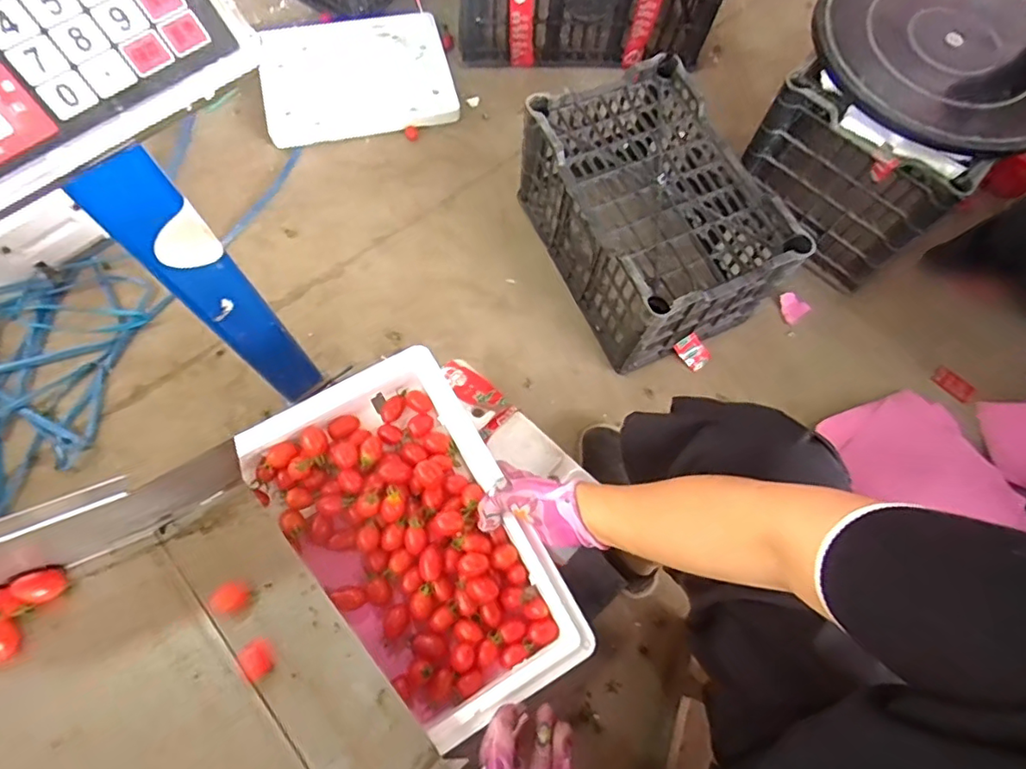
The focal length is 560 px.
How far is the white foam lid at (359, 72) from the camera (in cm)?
106.7
